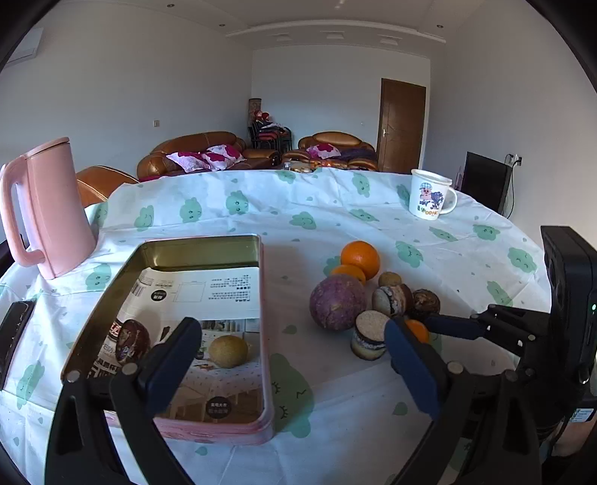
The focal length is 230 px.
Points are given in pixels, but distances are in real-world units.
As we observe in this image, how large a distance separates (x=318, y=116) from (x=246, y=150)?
164.3cm

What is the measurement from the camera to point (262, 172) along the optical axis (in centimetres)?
46.7

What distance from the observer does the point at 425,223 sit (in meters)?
0.44

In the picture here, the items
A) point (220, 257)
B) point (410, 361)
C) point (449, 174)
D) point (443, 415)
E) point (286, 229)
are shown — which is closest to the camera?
point (443, 415)

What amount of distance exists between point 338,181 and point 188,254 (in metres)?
0.36

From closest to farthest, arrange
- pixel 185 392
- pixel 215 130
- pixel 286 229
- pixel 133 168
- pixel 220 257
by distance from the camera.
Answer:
1. pixel 185 392
2. pixel 220 257
3. pixel 286 229
4. pixel 133 168
5. pixel 215 130

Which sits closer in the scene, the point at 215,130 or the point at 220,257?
the point at 220,257

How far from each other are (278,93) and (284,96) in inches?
5.48

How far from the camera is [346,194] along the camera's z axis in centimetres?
49.4

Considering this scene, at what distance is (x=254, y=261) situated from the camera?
0.879ft

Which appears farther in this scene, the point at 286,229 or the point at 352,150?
the point at 352,150

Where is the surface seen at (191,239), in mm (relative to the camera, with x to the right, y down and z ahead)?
(-121, -5, 241)

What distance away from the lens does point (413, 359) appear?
0.07 meters

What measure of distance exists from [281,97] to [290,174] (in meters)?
4.51

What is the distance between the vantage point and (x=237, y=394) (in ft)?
0.44

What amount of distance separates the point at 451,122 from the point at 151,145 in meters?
4.20

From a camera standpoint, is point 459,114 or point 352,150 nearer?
point 459,114

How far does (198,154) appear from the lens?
2437mm

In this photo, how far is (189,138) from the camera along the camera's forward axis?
2619 millimetres

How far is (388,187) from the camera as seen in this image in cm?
52.5

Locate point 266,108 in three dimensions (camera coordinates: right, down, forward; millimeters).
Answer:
(-641, -2797, 4172)

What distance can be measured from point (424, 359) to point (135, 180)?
4.624 feet

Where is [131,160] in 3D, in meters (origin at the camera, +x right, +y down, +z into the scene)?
(-1.903, -0.975, 2.011)
